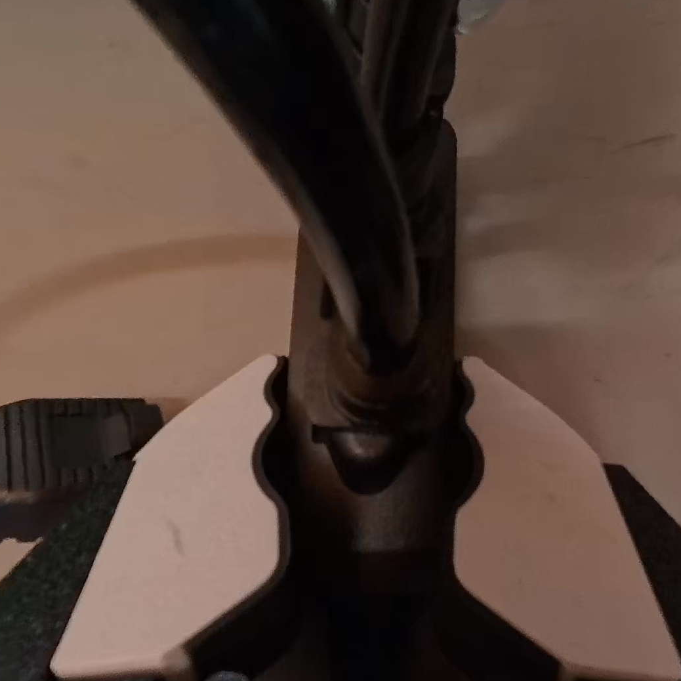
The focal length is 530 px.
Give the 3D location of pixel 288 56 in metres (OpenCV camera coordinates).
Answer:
(-0.003, -0.017, 0.036)

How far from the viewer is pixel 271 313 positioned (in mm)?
154

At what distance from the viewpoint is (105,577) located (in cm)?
7.0

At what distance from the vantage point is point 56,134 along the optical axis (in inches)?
6.99

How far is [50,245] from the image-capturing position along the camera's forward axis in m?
0.165

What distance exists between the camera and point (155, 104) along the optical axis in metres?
0.179

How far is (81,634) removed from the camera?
0.062 metres

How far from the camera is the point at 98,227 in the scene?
167mm

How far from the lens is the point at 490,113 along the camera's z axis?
0.171 meters

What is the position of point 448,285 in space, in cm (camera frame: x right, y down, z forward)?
(2.6, -1.1, 12.4)

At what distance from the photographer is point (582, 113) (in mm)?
169
